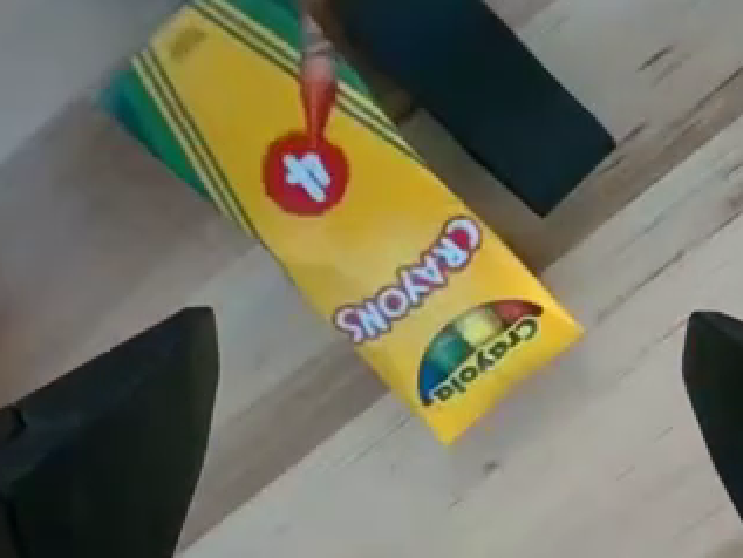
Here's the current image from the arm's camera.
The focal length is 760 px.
The yellow crayon packet has a width of 3.2 centimetres.
A ruler laid along the yellow crayon packet would read about 9.4 centimetres.
Along the camera's viewing axis, the yellow crayon packet is 13.7 centimetres out.
